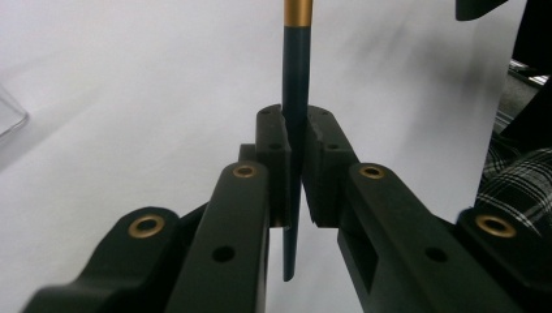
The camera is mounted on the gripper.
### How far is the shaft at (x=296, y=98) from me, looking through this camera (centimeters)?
10.3 centimetres

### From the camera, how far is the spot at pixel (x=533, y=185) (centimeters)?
24.1 centimetres

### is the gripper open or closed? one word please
closed

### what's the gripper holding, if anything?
it's holding a thin dark stick with a gold-coloured band near the top of the view.

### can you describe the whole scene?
a black two-fingered gripper with brass-coloured rings at its joints is seen over a plain white surface, with a slim dark stick between its fingertips. a bit of a clear object shows at the left edge. on the right, past the edge of the white surface, there's some black and white plaid fabric and other dark things.

